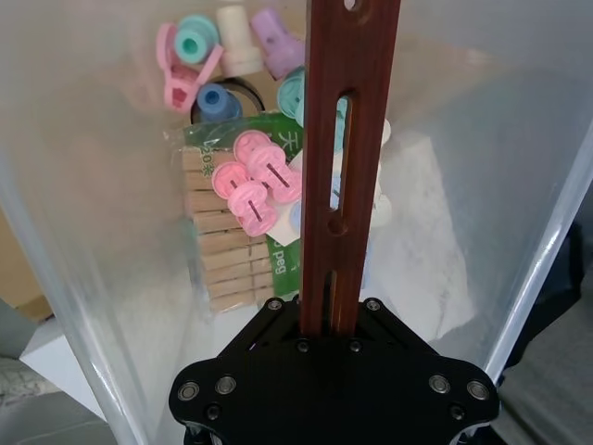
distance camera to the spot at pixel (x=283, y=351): 120 millimetres
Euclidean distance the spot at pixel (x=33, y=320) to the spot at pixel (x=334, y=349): 427 millimetres
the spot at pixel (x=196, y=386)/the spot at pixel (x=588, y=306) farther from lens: the spot at pixel (x=588, y=306)
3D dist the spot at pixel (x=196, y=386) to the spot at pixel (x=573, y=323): 1121 millimetres
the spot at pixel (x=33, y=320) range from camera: 408 millimetres
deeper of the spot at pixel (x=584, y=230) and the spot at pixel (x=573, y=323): the spot at pixel (x=584, y=230)
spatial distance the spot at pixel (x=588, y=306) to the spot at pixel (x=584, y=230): 418 millimetres
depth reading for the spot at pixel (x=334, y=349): 121 millimetres
